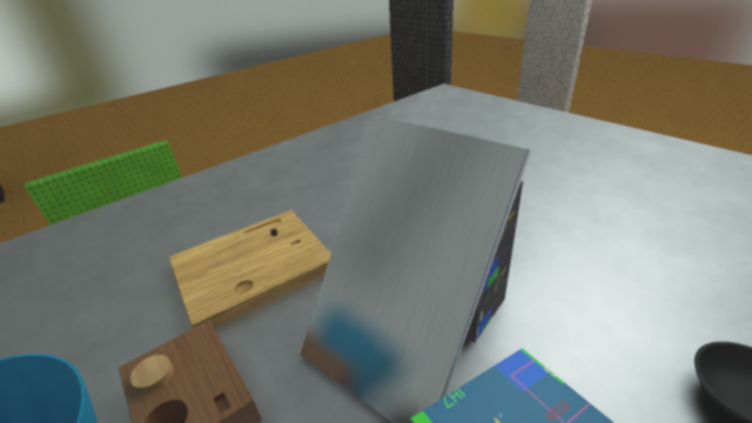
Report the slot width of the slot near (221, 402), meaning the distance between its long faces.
0.9cm
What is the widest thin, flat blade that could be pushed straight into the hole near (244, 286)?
2.1cm
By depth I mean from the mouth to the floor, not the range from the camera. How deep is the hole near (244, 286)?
0.7cm
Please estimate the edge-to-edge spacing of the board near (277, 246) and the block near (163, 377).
1.9cm
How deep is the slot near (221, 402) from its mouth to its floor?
0.6cm
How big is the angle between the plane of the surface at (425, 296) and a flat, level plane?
54 degrees
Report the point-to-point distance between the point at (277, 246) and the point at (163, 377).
20.6cm
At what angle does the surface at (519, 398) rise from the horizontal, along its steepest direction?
10 degrees
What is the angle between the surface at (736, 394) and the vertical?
90 degrees
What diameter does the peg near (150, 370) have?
3.1cm
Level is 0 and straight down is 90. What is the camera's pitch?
34 degrees
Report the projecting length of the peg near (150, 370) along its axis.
0.9cm
